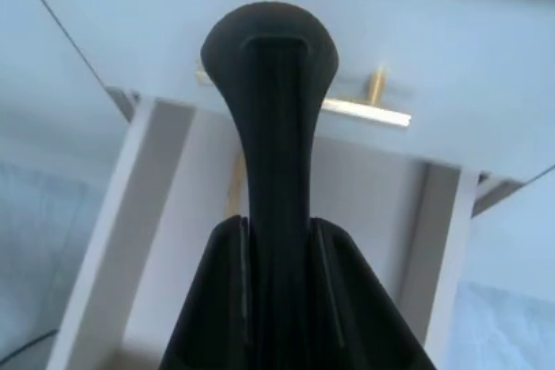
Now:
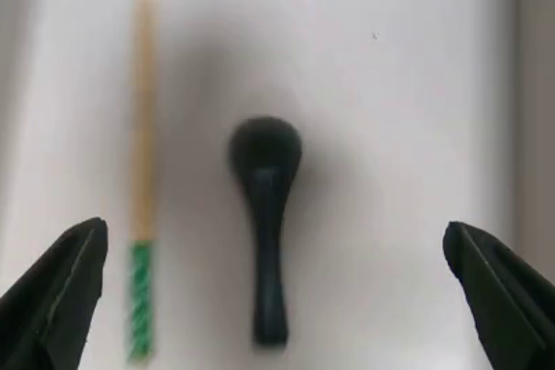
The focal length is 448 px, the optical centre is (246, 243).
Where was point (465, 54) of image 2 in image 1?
[399, 187]
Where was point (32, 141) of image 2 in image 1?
[175, 195]
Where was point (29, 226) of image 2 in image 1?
[168, 237]
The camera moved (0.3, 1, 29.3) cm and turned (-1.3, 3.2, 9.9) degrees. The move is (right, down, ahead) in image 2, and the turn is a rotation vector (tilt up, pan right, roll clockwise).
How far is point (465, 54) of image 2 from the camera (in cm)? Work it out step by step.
In image 1: (399, 187)
Lens distortion: small
Without the rotation = (399, 187) rotated by (1.3, -3.2, -9.9) degrees = (360, 155)
Shift in x = 360 - 465 = -105 px
Pixels from centre = 360 - 246 = 114 px
Depth = (focal length * move right - pixels from centre * move ahead) / shift = (448 * 0.3 - 114 * 29.3) / (-105) = (134.4 - 3340.2) / (-105) = -3205.8 / (-105) = 30.5 cm
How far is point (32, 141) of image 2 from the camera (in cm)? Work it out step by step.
In image 1: (175, 195)
Lens distortion: small
Without the rotation = (175, 195) rotated by (1.3, -3.2, -9.9) degrees = (141, 199)
Shift in x = 141 - 32 = 109 px
Pixels from centre = 141 - 246 = -105 px
Depth = (focal length * move right - pixels from centre * move ahead) / shift = (448 * 0.3 - (-105) * 29.3) / 109 = (134.4 - (-3076.5)) / 109 = 3210.9 / 109 = 29.5 cm
